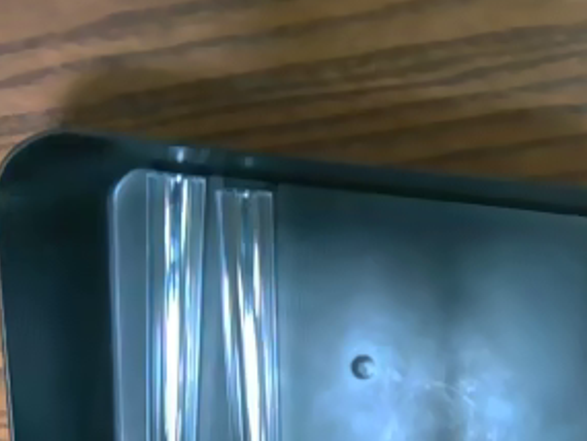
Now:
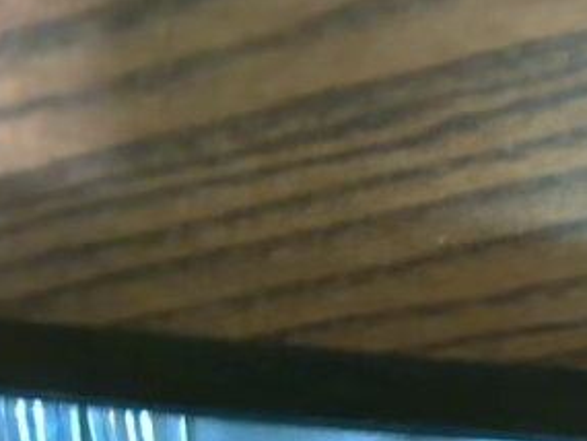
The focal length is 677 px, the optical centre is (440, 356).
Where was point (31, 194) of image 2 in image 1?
[210, 94]
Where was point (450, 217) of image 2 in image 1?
[463, 129]
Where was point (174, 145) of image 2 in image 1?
[302, 71]
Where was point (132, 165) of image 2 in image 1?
[275, 81]
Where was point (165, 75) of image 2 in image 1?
[304, 29]
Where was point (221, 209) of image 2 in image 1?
[325, 113]
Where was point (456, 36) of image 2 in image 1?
[475, 22]
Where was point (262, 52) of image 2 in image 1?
[362, 21]
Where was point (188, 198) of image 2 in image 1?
[306, 104]
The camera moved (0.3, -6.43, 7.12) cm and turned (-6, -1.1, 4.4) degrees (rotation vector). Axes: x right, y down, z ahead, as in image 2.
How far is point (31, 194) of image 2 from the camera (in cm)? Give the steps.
Same point in image 1: (210, 94)
Lens distortion: small
Corrected for the turn = (210, 94) rotated by (6, 1.1, -4.4) degrees = (191, 30)
Shift in y = 30 - 194 = -164 px
Pixels from centre = 30 - 356 = -326 px
Depth = (focal length * move down - pixels from centre * move ahead) / shift = (677 * (-6.43) - (-326) * 7.12) / (-164) = (-4353.11 - (-2321.12)) / (-164) = -2031.99 / (-164) = 12.4 cm
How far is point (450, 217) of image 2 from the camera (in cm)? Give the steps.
Same point in image 1: (463, 129)
Lens distortion: small
Corrected for the turn = (463, 129) rotated by (6, 1.1, -4.4) degrees = (456, 45)
Shift in y = 45 - 217 = -172 px
Pixels from centre = 45 - 356 = -311 px
Depth = (focal length * move down - pixels from centre * move ahead) / shift = (677 * (-6.43) - (-311) * 7.12) / (-172) = (-4353.11 - (-2214.32)) / (-172) = -2138.79 / (-172) = 12.4 cm
